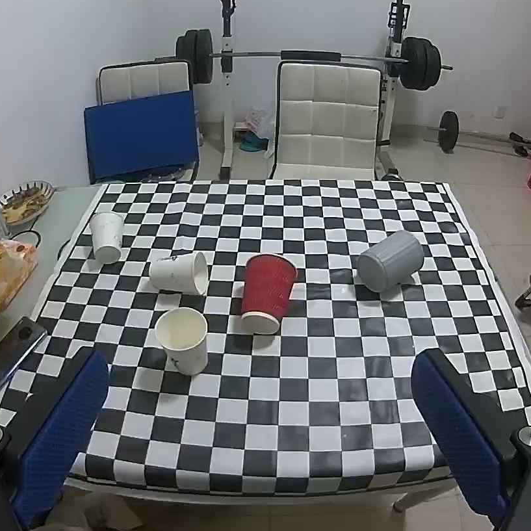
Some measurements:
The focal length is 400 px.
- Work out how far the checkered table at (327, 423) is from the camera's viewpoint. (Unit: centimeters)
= 51.6
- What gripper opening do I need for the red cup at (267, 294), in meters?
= 0.076
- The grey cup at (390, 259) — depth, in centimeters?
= 66.7
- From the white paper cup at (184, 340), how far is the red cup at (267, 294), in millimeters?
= 150
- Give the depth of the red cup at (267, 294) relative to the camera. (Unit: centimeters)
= 62.0
